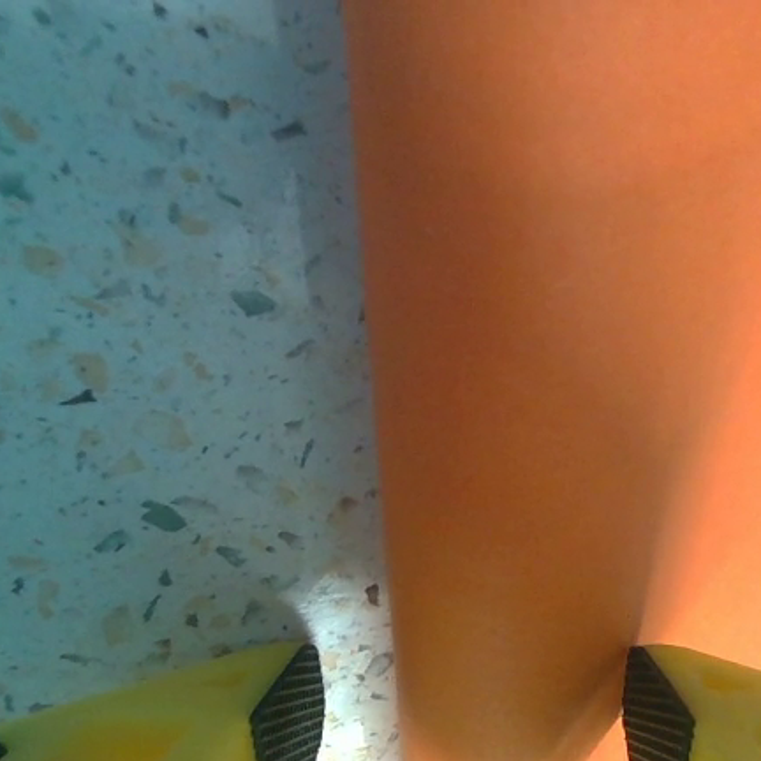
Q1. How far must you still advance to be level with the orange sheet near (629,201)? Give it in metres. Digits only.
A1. 0.013

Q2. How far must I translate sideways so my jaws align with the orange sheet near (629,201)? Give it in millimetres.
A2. 17 to the right

